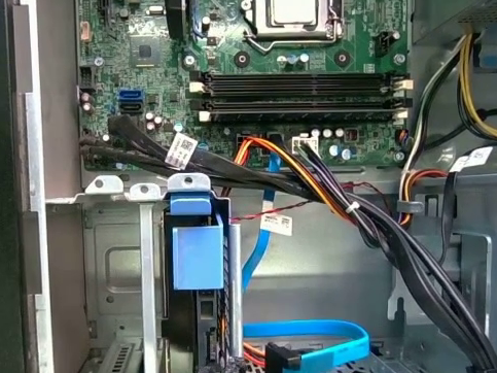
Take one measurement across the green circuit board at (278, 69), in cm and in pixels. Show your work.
True size ≈ 24.0 cm
Opposite edges: (80, 69), (406, 69)
Size in pixels = 406 − 80 = 326 px
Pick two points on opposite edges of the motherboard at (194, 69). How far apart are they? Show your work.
True size ≈ 24.1 cm
Opposite edges: (79, 69), (406, 69)
Size in pixels = 406 − 79 = 327 px
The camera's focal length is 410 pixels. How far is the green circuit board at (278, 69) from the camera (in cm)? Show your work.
Depth = focal length × true size / size in pixels = 410 × 24.0 / 326 = 30.2 cm
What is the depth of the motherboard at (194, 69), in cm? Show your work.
Depth = focal length × true size / size in pixels = 410 × 24.1 / 327 = 30.2 cm
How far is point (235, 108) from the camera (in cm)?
29.3
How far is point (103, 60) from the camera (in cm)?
29.4
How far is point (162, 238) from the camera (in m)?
0.17
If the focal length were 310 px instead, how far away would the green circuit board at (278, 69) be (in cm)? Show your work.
Depth = focal length × true size / size in pixels = 310 × 24.0 / 326 = 22.8 cm
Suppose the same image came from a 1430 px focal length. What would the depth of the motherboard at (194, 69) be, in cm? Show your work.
Depth = focal length × true size / size in pixels = 1430 × 24.1 / 327 = 105.4 cm
